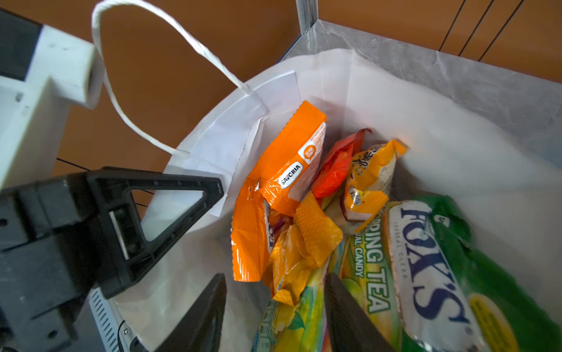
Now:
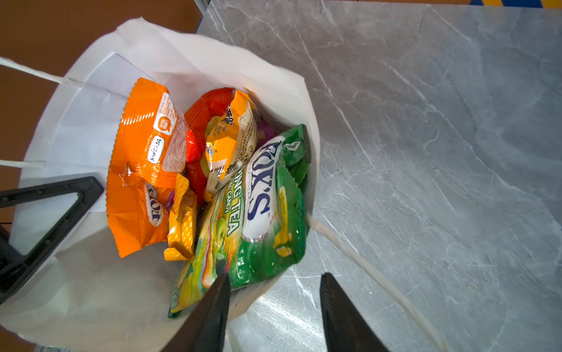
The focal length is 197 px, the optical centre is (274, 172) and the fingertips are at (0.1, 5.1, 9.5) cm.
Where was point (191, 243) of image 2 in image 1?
[301, 289]
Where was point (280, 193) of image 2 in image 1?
[474, 303]
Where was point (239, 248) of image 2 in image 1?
[401, 345]
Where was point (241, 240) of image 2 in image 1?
[402, 335]
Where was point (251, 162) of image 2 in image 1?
[396, 226]
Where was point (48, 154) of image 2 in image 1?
[194, 147]
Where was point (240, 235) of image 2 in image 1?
[398, 326]
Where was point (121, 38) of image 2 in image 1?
[312, 61]
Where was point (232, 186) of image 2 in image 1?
[363, 244]
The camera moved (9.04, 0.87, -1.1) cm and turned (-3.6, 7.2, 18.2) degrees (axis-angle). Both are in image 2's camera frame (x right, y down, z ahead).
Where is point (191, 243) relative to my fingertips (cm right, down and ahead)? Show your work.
Match in image 1: (301, 289)
Lens distortion: small
Without the rotation = (301, 289) rotated by (3.6, -7.2, -18.2) degrees = (307, 261)
Shift in x = 307 - 191 = 116 px
Pixels from centre = 307 - 274 = 33 px
Depth = (focal length · move right - pixels from centre · move ahead) / shift = (197 · 9.04 - 33 · (-1.1)) / 116 = (1780.88 - (-36.3)) / 116 = 1817.18 / 116 = 15.7 cm
Right of the camera ≈ -6.7 cm
Down from the camera ≈ 5.3 cm
Offset = (right, down, depth) - fingertips = (-6.7, 5.3, 15.7) - (0.1, 5.1, 9.5) = (-6.8, 0.2, 6.2) cm
Between the fingers? no
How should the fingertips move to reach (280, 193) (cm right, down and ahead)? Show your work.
Match in image 1: (474, 303)
Lens distortion: small
Without the rotation = (474, 303) rotated by (3.6, -7.2, -18.2) degrees = (449, 218)
Shift in x = 449 - 280 = 169 px
Pixels from centre = 449 - 274 = 175 px
Depth = (focal length · move right - pixels from centre · move ahead) / shift = (197 · 9.04 - 175 · (-1.1)) / 169 = (1780.88 - (-192.5)) / 169 = 1973.38 / 169 = 11.7 cm
Right of the camera = (x - centre x) · depth / focal length = (280 - 274) · 11.7 / 197 = 0.4 cm
Down from the camera = (y - centre y) · depth / focal length = (193 - 172) · 11.7 / 197 = 1.2 cm
Offset = (right, down, depth) - fingertips = (0.4, 1.2, 11.7) - (0.1, 5.1, 9.5) = (0.3, -3.9, 2.2) cm
Between the fingers? no
